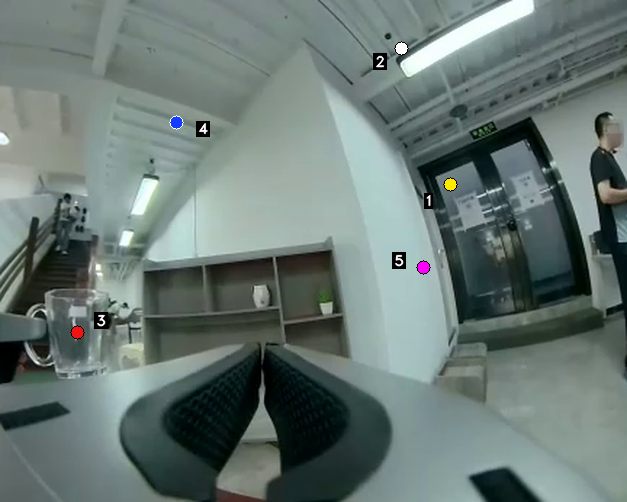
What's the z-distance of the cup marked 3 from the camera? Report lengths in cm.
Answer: 16 centimetres
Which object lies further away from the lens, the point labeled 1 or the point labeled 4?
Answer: The point labeled 1
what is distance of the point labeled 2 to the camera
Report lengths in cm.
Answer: 151 centimetres
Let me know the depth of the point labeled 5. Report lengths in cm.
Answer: 168 centimetres
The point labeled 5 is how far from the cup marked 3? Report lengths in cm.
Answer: 189 centimetres
